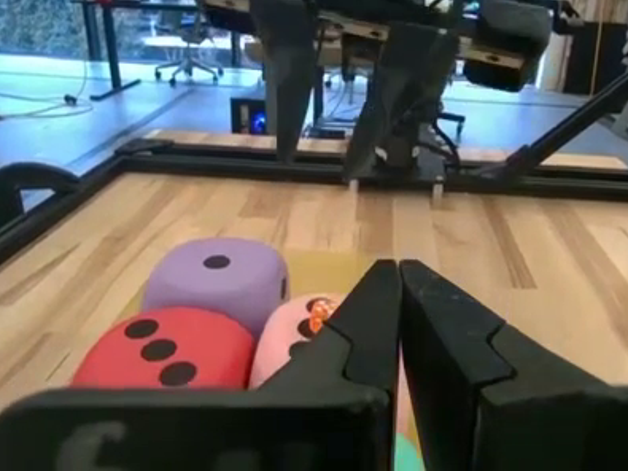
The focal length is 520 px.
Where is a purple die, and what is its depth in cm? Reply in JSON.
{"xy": [220, 274], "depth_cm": 32.2}
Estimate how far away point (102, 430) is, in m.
0.035
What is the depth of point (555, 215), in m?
0.612
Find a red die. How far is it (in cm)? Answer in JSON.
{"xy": [178, 346], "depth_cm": 25.9}
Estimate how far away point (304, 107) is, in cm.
25.1
